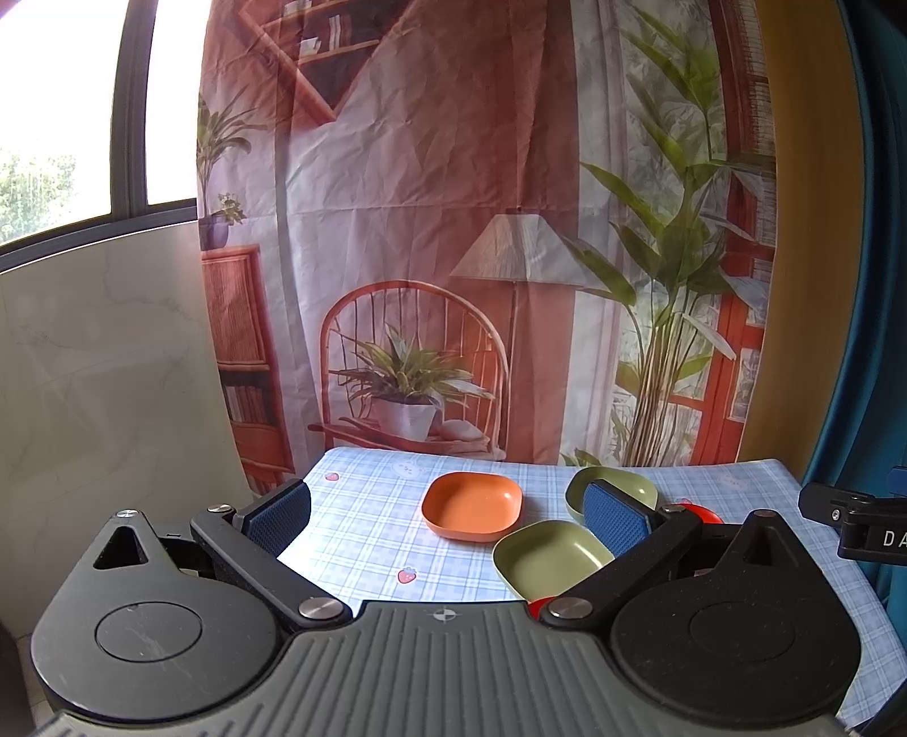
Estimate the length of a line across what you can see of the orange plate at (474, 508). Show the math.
Actual span ≈ 15.2 cm
Opposite edges: (422, 501), (520, 512)
Apparent span = √((520 − 422)² + (512 − 501)²) = 99 px
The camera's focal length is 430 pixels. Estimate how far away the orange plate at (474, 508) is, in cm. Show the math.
Depth = focal length × actual span ÷ apparent span = 430 × 15.2 ÷ 99 = 66.0 cm
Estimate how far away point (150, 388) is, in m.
0.981
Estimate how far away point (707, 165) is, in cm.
57.6
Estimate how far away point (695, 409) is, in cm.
74.5
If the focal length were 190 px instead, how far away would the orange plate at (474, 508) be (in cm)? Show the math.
Depth = focal length × actual span ÷ apparent span = 190 × 15.2 ÷ 99 = 29.2 cm
